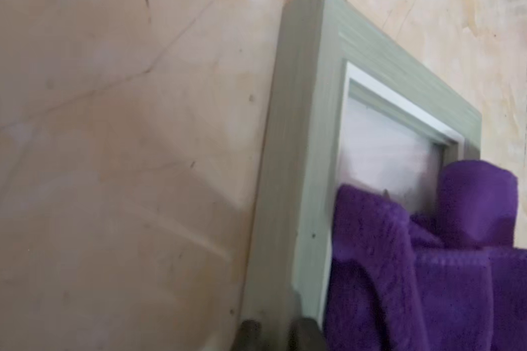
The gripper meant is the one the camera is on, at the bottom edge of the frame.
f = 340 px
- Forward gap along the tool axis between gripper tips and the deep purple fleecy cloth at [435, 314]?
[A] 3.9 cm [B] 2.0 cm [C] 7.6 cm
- [B]
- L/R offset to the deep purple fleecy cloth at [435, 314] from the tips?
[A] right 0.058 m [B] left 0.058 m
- [A]
